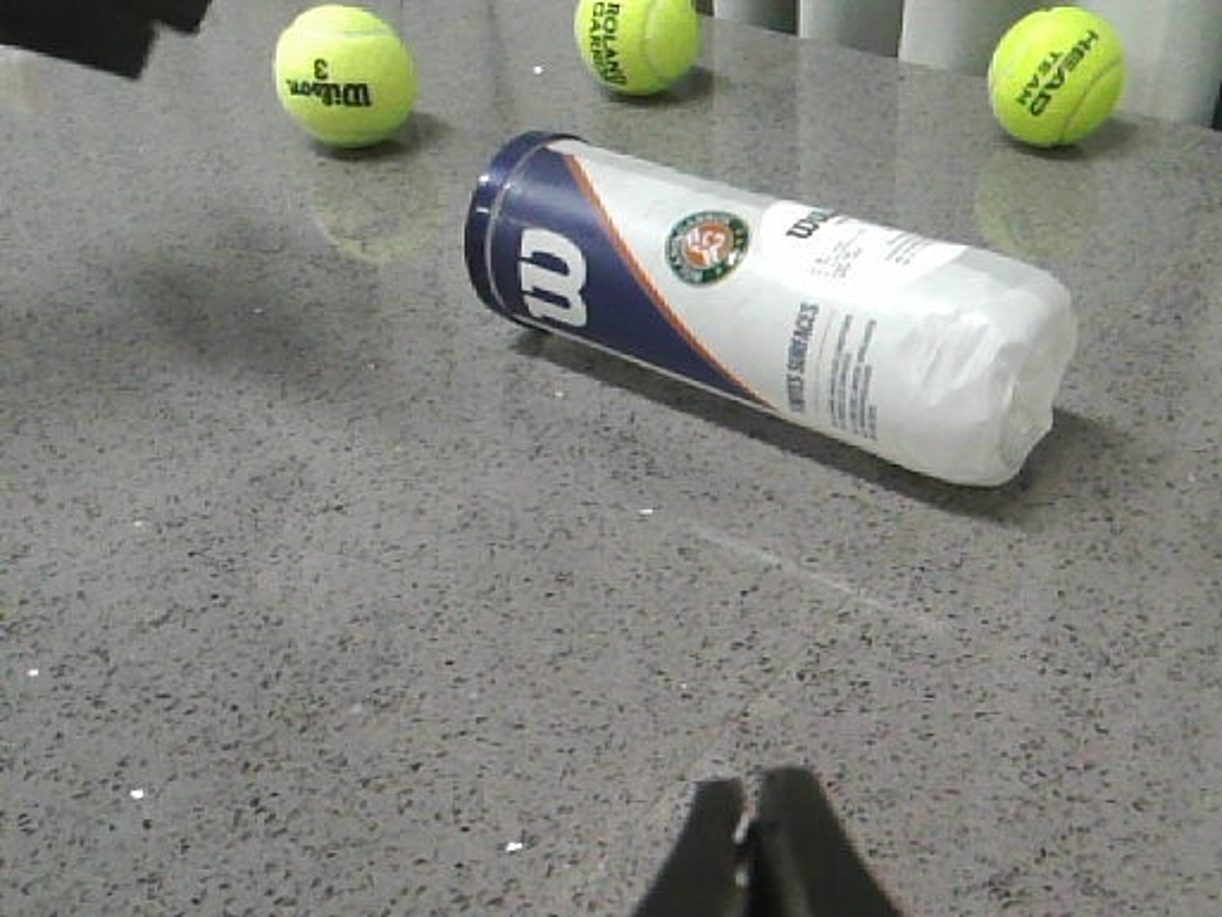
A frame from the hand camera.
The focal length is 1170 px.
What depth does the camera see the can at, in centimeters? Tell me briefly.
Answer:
The depth of the can is 37.7 cm.
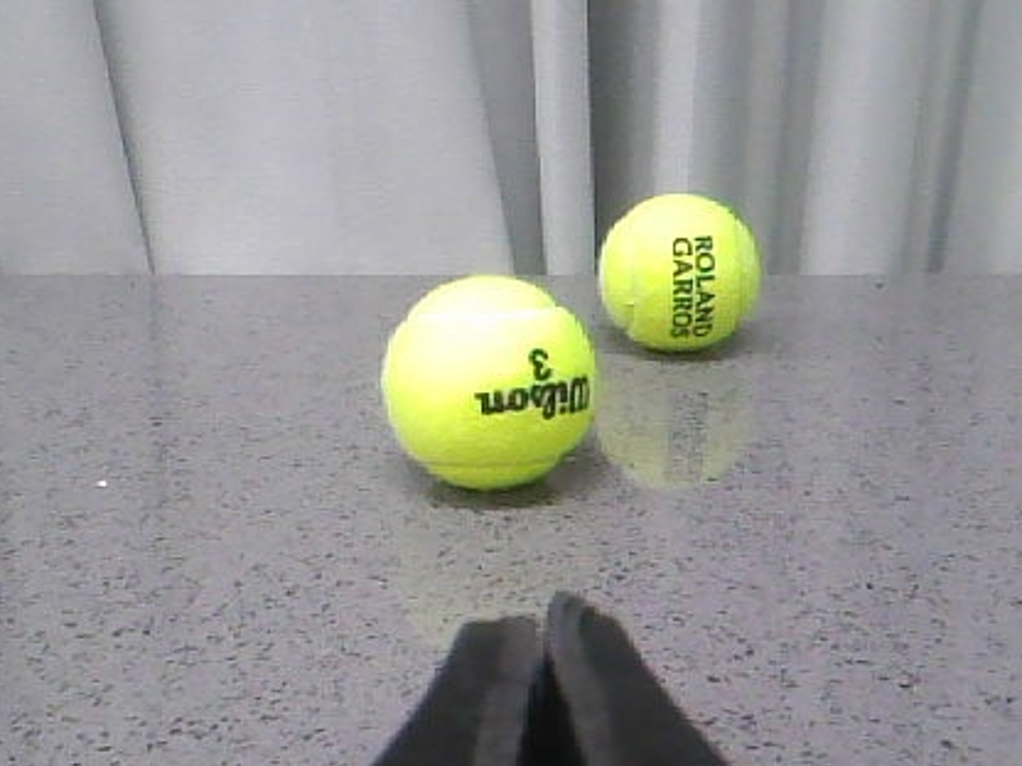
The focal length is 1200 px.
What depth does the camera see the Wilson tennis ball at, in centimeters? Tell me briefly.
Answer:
The depth of the Wilson tennis ball is 35.5 cm.
